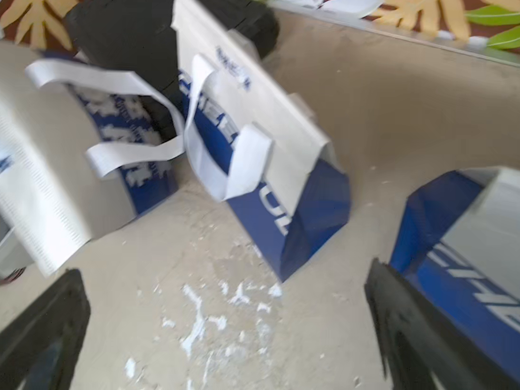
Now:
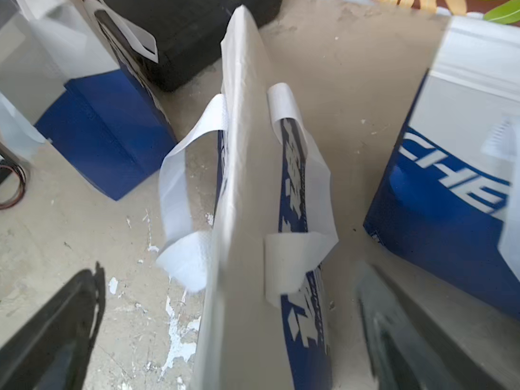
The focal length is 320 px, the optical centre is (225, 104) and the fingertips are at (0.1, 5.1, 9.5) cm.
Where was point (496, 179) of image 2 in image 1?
out of view
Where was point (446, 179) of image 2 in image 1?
[481, 295]
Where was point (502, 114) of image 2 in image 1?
out of view
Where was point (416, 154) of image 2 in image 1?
[447, 264]
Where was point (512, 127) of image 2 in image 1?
out of view
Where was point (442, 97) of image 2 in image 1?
[483, 237]
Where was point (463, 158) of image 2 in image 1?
[502, 286]
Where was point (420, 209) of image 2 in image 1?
[450, 312]
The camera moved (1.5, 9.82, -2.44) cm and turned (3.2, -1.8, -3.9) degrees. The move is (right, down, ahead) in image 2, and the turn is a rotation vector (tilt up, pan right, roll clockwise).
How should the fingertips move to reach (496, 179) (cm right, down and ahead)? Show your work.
Match in image 1: out of view, so can't triangulate
Depth ≈ 20.7 cm
Right of the camera ≈ 17.5 cm
Down from the camera ≈ 4.6 cm
Offset = (right, down, depth) - fingertips = (17.5, 4.6, 20.7) - (0.1, 5.1, 9.5) = (17.4, -0.5, 11.2) cm
Is that point where the fingertips would close? no
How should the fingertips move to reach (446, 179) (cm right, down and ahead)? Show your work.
Match in image 1: (481, 295)
Lens distortion: small
With the camera's turn undone = (481, 295) rotated by (-3.2, 1.8, 3.9) degrees = (493, 344)
Parallax in y = 344 - 179 = 165 px
Pixels from centre = 344 - 104 = 240 px
Depth = (focal length × move down - pixels from centre × move ahead) / parallax = (320 × 9.82 - 240 × (-2.44)) / 165 = (3142.4 - (-585.6)) / 165 = 3728 / 165 = 22.6 cm
Right of the camera ≈ 15.6 cm
Down from the camera ≈ 5.0 cm
Offset = (right, down, depth) - fingertips = (15.6, 5.0, 22.6) - (0.1, 5.1, 9.5) = (15.5, -0.1, 13.1) cm
Is that point where the fingertips would close? no
